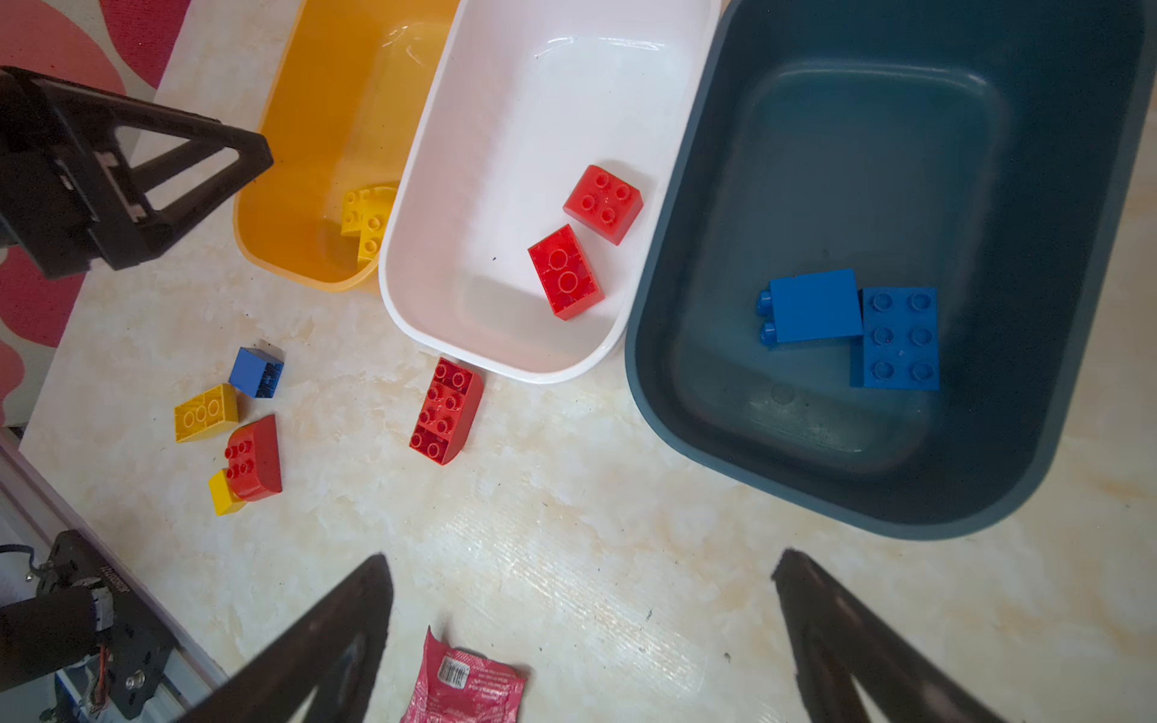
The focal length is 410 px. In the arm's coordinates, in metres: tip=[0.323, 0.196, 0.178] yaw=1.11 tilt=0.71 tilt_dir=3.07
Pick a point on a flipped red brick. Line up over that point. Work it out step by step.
Flipped red brick: at (565, 273)
Where the gripper would land: (665, 481)
Offset right in the image ≈ -0.054 m
Offset up in the image ≈ 0.122 m
Image right, in the arm's axes = (cos(yaw), sin(yaw)) = (cos(1.11), sin(1.11)) = (0.445, 0.896)
Image up, in the arm's axes = (-sin(yaw), cos(yaw)) = (-0.896, 0.445)
Move = offset right × image right + offset up × image up = -0.054 × (0.445, 0.896) + 0.122 × (-0.896, 0.445) = (-0.133, 0.006) m
Goal = tip + move = (0.323, 0.196) + (-0.133, 0.006) = (0.190, 0.202) m
Length of the move = √((-0.133)² + 0.006²) = 0.133 m
Lined up already (within 0.02 m)? 0.133 ≥ 0.02, so no
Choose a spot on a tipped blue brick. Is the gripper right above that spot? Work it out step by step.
Tipped blue brick: at (814, 307)
Where the gripper would land: (665, 481)
Offset right in the image ≈ 0.082 m
Offset up in the image ≈ 0.085 m
Image right, in the arm's axes = (cos(yaw), sin(yaw)) = (cos(1.11), sin(1.11)) = (0.445, 0.896)
Image up, in the arm's axes = (-sin(yaw), cos(yaw)) = (-0.896, 0.445)
Move = offset right × image right + offset up × image up = 0.082 × (0.445, 0.896) + 0.085 × (-0.896, 0.445) = (-0.040, 0.111) m
Goal = tip + move = (0.323, 0.196) + (-0.040, 0.111) = (0.283, 0.307) m
Length of the move = √((-0.040)² + 0.111²) = 0.118 m
Lined up (within 0.02 m)? 0.118 ≥ 0.02, so no
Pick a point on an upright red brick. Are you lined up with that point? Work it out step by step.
Upright red brick: at (604, 202)
Where the gripper would land: (665, 481)
Offset right in the image ≈ -0.029 m
Offset up in the image ≈ 0.164 m
Image right, in the arm's axes = (cos(yaw), sin(yaw)) = (cos(1.11), sin(1.11)) = (0.445, 0.896)
Image up, in the arm's axes = (-sin(yaw), cos(yaw)) = (-0.896, 0.445)
Move = offset right × image right + offset up × image up = -0.029 × (0.445, 0.896) + 0.164 × (-0.896, 0.445) = (-0.160, 0.047) m
Goal = tip + move = (0.323, 0.196) + (-0.160, 0.047) = (0.163, 0.243) m
Length of the move = √((-0.160)² + 0.047²) = 0.167 m
Lined up (within 0.02 m)? 0.167 ≥ 0.02, so no
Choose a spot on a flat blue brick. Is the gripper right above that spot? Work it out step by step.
Flat blue brick: at (898, 337)
Where the gripper would land: (665, 481)
Offset right in the image ≈ 0.120 m
Offset up in the image ≈ 0.071 m
Image right, in the arm's axes = (cos(yaw), sin(yaw)) = (cos(1.11), sin(1.11)) = (0.445, 0.896)
Image up, in the arm's axes = (-sin(yaw), cos(yaw)) = (-0.896, 0.445)
Move = offset right × image right + offset up × image up = 0.120 × (0.445, 0.896) + 0.071 × (-0.896, 0.445) = (-0.010, 0.139) m
Goal = tip + move = (0.323, 0.196) + (-0.010, 0.139) = (0.313, 0.335) m
Length of the move = √((-0.010)² + 0.139²) = 0.139 m
Lined up (within 0.02 m)? 0.139 ≥ 0.02, so no
